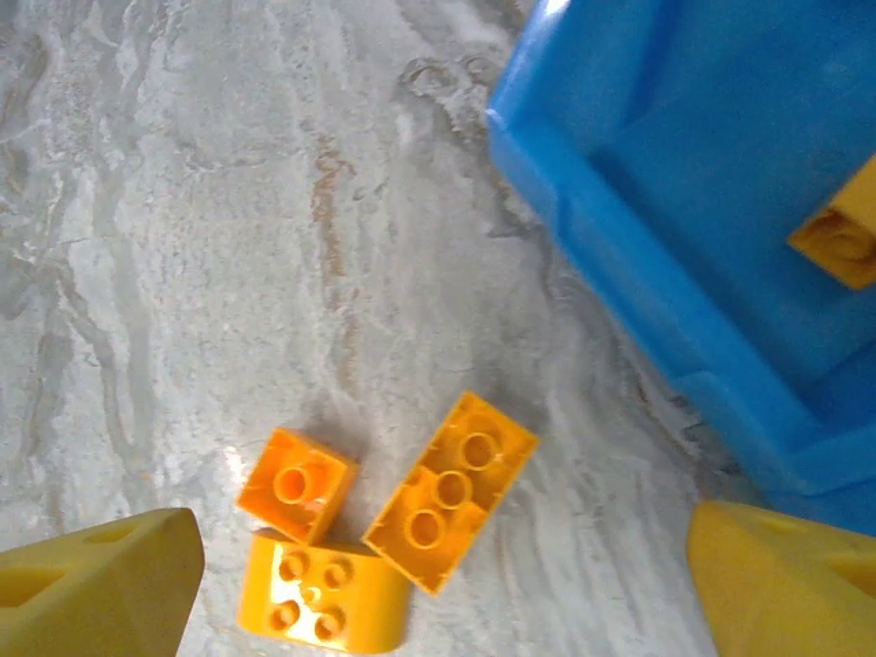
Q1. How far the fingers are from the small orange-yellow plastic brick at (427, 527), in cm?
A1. 9.5

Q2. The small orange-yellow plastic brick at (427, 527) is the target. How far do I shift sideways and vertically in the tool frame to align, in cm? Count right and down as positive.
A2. (-0.5, 6.7)

